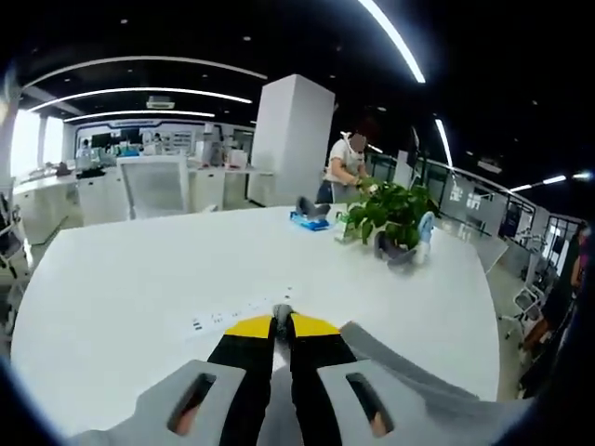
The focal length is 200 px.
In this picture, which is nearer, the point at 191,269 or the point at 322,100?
the point at 191,269

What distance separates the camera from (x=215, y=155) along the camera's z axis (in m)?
3.100

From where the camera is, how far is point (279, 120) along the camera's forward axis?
124.64 inches

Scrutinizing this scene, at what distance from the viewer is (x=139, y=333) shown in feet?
0.743

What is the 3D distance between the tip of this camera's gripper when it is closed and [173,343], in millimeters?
255

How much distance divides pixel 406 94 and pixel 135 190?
4.043 metres

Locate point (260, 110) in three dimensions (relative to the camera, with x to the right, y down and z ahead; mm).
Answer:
(-574, -2439, 3615)

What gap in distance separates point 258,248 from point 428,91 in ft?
12.079

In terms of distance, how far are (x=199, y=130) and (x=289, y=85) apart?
3.999m

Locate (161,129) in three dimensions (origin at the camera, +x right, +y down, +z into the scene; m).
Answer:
(-4.005, -3.046, 4.735)

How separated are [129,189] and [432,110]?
4.569 m

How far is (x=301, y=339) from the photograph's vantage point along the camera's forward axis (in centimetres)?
7.6

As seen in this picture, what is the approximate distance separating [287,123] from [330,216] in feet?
8.393

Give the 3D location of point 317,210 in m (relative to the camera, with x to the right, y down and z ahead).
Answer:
(0.125, -0.066, 0.832)

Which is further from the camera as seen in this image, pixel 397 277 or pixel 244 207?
pixel 244 207

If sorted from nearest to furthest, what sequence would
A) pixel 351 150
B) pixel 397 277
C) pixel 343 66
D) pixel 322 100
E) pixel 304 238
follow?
pixel 397 277 < pixel 304 238 < pixel 351 150 < pixel 343 66 < pixel 322 100

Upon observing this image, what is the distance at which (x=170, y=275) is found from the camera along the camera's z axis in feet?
1.299

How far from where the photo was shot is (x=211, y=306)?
13.50 inches

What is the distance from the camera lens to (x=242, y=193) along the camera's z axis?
425.2 centimetres

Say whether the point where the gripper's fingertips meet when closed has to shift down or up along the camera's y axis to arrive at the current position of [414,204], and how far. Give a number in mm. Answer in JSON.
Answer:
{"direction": "up", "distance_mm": 126}

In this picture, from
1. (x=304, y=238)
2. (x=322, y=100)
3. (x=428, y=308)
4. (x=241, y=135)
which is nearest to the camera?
(x=428, y=308)

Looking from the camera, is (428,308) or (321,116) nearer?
(428,308)

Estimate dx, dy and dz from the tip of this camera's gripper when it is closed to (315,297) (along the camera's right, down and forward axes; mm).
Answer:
(65, 111, 297)

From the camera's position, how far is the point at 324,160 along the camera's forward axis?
372.3 centimetres

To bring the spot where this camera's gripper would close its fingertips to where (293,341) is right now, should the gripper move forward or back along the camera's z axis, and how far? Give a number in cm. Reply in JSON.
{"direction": "back", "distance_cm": 4.6}

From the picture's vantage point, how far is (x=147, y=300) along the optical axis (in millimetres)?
302

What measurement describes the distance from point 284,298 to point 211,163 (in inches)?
125.35
